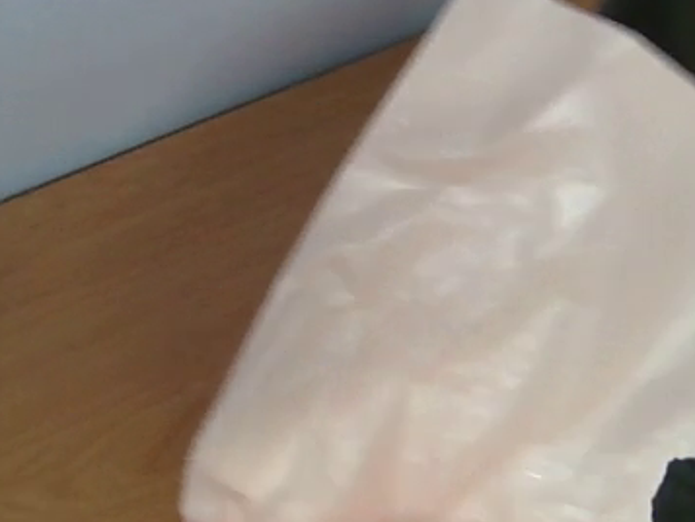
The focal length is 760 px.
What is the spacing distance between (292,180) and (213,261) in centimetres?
7.2

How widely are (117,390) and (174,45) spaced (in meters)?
0.206

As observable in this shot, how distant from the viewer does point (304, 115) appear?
0.494 m

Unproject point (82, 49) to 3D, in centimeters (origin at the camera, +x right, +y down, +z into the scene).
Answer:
(-15.4, -12.3, 42.6)

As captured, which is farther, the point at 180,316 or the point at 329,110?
the point at 329,110

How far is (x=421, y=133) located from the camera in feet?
0.930

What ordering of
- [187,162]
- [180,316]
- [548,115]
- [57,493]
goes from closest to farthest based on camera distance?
[548,115] < [57,493] < [180,316] < [187,162]

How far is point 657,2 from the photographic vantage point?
273 millimetres

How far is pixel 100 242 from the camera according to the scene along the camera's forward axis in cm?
46.3

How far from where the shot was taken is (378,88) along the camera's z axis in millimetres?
498

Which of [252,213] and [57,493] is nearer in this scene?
[57,493]

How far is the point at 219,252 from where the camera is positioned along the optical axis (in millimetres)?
450

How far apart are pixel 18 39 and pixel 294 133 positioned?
0.175m

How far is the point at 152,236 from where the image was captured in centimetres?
46.1

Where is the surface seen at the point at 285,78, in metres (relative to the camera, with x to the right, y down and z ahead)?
(-0.042, -0.123, 0.507)

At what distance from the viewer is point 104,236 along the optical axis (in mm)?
465

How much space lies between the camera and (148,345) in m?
0.425

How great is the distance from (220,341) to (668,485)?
0.346 meters

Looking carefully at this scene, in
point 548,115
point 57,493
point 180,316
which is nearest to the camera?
point 548,115

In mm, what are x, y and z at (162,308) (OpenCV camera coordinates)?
(-107, 27, 436)

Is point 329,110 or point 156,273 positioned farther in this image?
point 329,110

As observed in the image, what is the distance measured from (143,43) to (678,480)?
0.412 meters

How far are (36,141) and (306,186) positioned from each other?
0.176 meters
